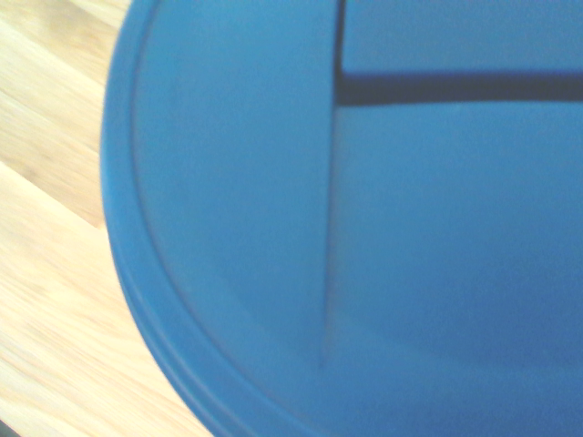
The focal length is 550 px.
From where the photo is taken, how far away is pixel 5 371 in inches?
16.43

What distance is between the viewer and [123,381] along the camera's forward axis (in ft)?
1.35

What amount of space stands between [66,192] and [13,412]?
6.74 inches

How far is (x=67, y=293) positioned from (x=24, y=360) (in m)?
0.06

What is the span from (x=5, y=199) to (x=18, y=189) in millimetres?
13

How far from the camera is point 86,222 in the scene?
17.60 inches

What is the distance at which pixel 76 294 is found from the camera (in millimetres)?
432

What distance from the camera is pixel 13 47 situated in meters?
0.49

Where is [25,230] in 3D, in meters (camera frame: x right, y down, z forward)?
(-0.214, 0.014, 0.447)

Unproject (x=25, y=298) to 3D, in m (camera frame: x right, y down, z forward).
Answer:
(-0.207, 0.066, 0.432)

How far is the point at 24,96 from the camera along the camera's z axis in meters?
0.48

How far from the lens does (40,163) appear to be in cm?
46.2

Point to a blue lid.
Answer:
(363, 228)

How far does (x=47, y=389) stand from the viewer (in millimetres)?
413

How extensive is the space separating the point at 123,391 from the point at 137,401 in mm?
13
